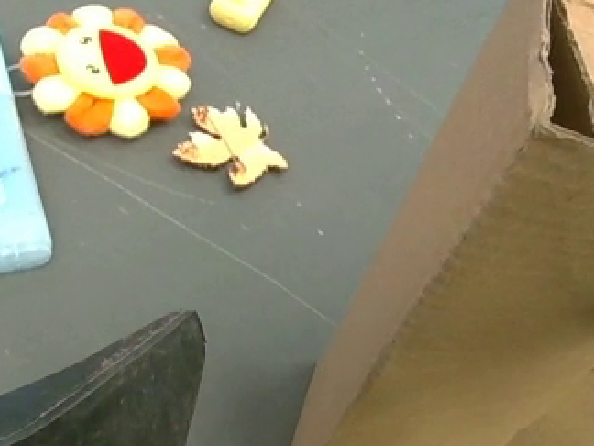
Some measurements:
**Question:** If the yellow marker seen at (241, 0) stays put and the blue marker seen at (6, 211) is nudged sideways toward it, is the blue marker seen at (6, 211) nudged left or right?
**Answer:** right

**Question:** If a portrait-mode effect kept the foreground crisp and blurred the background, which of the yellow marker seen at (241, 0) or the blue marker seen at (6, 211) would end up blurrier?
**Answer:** the yellow marker

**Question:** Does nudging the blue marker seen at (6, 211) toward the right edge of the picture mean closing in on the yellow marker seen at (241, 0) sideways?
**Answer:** yes

